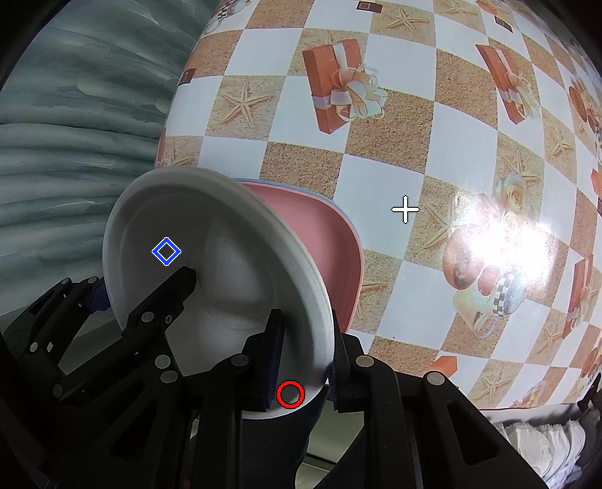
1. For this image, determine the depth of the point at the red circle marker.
Approximately 9.5 cm
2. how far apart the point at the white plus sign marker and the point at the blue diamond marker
Approximately 18.0 cm
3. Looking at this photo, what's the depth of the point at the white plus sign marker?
Approximately 17.5 cm
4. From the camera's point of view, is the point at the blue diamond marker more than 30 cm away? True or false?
False
